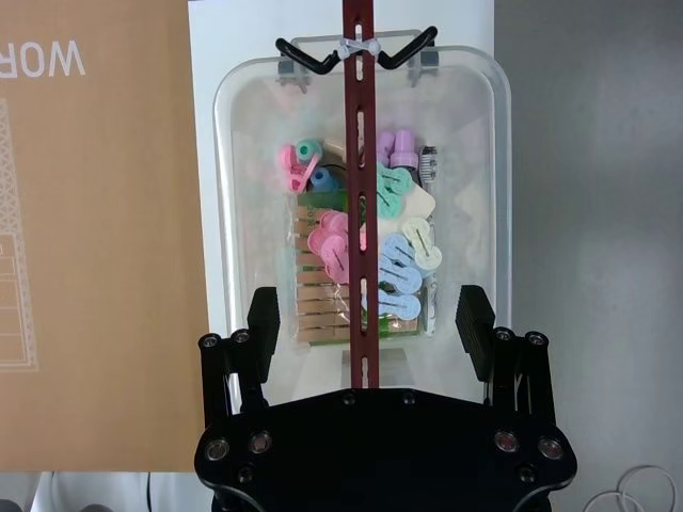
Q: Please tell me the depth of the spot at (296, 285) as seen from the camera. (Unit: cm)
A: Somewhere near 40.1cm.
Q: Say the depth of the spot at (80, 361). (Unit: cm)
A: I'd estimate 51.1cm.
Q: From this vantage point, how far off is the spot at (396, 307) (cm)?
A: Estimated at 39.4cm.
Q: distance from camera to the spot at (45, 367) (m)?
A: Close to 0.514m.
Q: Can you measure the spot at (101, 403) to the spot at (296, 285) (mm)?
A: I'd say 321mm.
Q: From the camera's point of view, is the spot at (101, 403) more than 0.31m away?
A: yes
